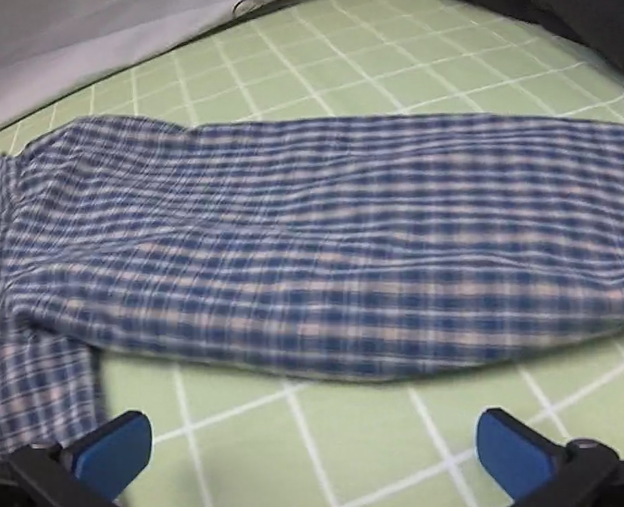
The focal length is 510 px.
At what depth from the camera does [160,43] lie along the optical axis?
0.420 m

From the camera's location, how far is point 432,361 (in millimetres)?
156

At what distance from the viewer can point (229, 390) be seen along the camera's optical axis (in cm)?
17.1

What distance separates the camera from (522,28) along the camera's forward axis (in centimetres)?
34.1

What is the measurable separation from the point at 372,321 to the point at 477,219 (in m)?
0.064

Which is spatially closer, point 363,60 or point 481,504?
point 481,504

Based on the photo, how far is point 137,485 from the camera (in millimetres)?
150

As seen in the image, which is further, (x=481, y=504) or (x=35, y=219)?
(x=35, y=219)

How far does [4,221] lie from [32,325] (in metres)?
0.108

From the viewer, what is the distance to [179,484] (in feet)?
0.488

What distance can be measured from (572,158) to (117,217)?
8.44 inches

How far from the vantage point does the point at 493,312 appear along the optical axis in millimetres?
155

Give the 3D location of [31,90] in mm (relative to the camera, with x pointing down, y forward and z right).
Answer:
(-155, 403, -259)

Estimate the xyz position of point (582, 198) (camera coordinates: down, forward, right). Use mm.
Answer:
(-24, 189, 112)

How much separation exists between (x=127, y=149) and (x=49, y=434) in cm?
17.6

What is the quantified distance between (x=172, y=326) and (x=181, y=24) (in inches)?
13.63

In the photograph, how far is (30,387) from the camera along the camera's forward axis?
174 mm

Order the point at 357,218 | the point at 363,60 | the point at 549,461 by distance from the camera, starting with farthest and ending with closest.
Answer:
the point at 363,60 → the point at 357,218 → the point at 549,461

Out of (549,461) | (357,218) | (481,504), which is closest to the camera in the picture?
(549,461)

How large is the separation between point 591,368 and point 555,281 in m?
0.032

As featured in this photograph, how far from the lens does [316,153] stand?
9.84 inches

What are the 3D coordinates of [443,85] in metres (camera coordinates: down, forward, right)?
(-0.104, 0.294, 0.080)

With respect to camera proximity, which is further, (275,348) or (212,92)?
(212,92)
